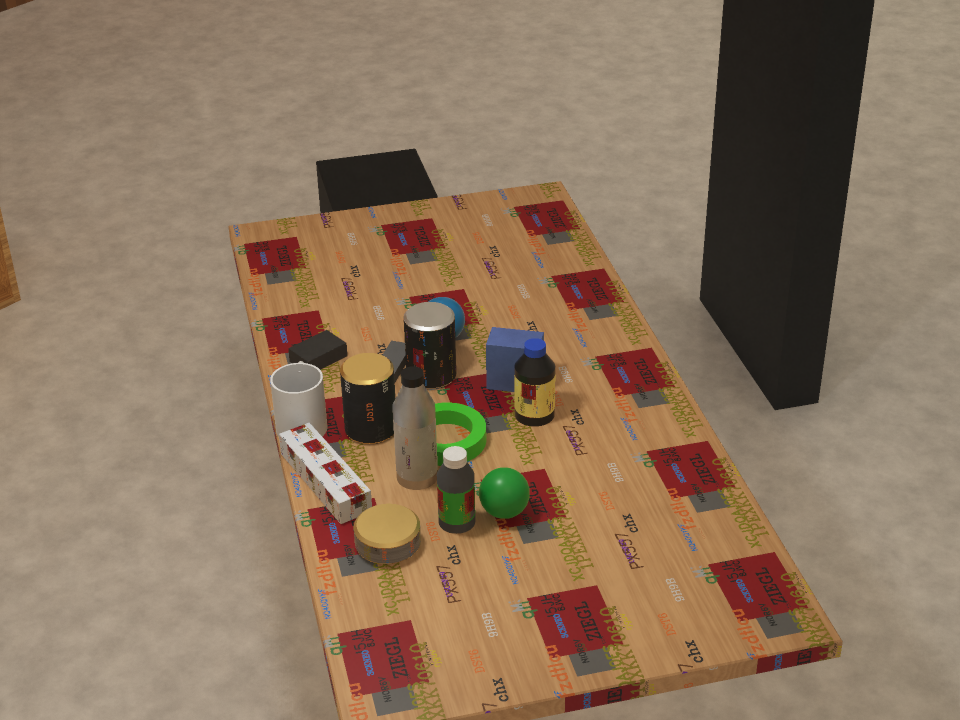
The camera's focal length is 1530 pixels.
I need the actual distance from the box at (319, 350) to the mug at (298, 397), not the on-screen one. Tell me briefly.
Close to 0.7 ft.

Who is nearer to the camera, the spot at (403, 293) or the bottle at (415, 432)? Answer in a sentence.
The bottle at (415, 432) is closer.

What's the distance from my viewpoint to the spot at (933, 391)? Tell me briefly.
Estimated at 11.3 ft.

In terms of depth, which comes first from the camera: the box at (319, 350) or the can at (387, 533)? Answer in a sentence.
It looks like the can is nearer.

